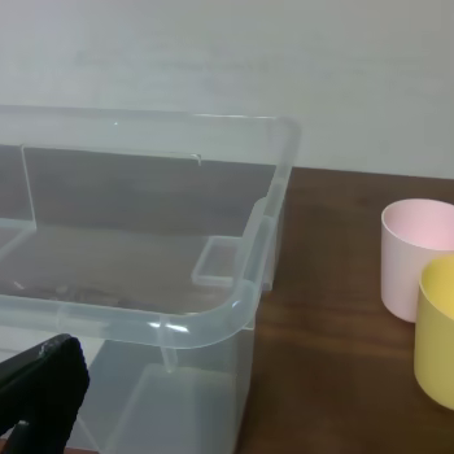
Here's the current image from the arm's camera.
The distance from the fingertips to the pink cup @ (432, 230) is 29 centimetres.
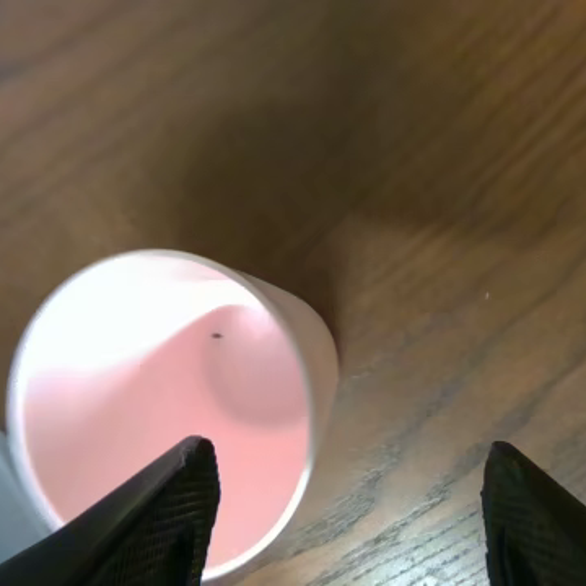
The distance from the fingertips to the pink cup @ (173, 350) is 12 centimetres.
